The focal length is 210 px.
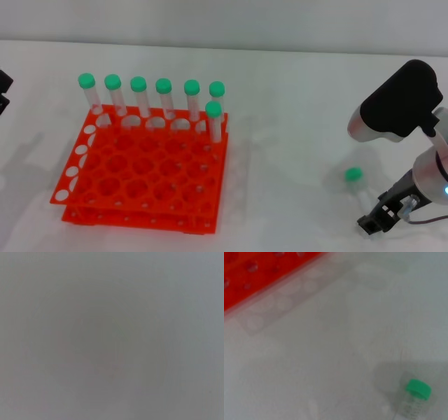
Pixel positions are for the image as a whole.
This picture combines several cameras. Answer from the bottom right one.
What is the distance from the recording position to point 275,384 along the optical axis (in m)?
0.183

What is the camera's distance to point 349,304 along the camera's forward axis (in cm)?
22.3

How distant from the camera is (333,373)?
19.1 centimetres

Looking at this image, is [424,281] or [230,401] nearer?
[230,401]

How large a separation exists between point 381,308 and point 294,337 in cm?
9.5

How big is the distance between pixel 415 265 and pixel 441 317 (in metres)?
0.071

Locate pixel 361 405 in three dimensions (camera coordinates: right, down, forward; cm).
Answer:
(2.0, 5.9, 18.2)

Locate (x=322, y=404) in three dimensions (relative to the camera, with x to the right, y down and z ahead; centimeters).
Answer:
(-1.3, 5.8, 18.0)

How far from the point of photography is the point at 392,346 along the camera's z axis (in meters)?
0.209

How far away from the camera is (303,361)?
19.3cm

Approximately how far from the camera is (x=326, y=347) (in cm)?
20.1

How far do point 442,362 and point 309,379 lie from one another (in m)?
0.127

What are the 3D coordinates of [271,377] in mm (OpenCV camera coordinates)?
(-58, 36, 185)

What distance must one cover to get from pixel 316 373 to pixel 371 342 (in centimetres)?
6.2

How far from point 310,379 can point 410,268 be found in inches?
6.74

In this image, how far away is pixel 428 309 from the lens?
0.231 metres

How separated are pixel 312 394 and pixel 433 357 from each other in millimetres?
122

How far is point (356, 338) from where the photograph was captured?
0.208 m

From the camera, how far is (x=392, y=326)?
0.218m
